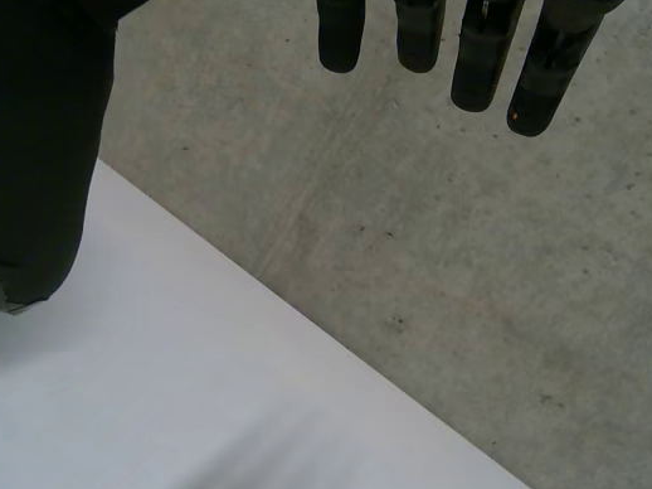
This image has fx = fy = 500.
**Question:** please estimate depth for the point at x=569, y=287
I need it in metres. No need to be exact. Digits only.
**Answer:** 0.60

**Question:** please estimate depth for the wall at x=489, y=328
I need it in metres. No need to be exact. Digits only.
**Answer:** 0.63

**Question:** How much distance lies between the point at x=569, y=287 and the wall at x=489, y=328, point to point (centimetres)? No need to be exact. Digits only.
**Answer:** 11

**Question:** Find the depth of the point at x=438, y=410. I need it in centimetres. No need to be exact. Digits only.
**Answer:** 66

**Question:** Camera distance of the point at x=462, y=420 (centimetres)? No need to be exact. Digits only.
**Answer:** 65

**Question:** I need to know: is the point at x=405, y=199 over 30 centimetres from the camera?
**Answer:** yes

